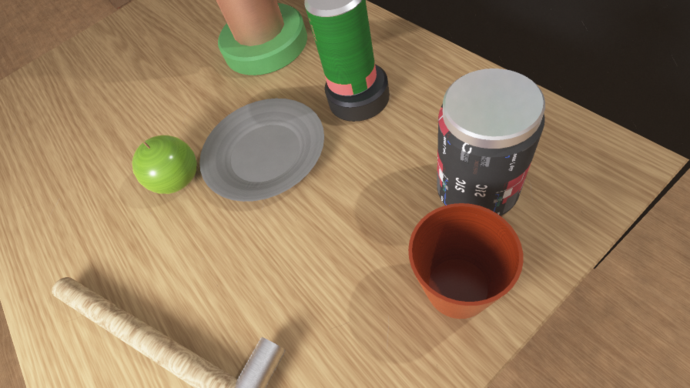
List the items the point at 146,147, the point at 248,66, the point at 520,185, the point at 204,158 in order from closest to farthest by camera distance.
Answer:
1. the point at 520,185
2. the point at 146,147
3. the point at 204,158
4. the point at 248,66

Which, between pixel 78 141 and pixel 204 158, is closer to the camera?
pixel 204 158

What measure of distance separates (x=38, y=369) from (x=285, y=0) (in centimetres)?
65.3

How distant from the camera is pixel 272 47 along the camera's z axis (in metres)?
0.597

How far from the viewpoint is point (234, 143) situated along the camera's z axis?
0.548m

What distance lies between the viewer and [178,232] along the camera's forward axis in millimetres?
492

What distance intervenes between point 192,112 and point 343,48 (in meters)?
0.283

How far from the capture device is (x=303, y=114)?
0.540m

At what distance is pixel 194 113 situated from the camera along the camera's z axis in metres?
0.603

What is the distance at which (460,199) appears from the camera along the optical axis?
40.2 cm

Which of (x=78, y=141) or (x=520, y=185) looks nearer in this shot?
(x=520, y=185)

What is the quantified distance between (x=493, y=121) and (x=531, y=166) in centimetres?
15.9

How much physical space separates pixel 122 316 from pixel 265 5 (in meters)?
0.441

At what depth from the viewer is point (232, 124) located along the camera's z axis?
1.825ft

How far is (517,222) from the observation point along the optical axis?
41.9 centimetres

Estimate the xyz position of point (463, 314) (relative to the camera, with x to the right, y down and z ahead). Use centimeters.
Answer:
(10.4, 10.5, 34.7)

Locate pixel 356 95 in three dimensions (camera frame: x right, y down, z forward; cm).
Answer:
(1.4, -12.6, 51.2)
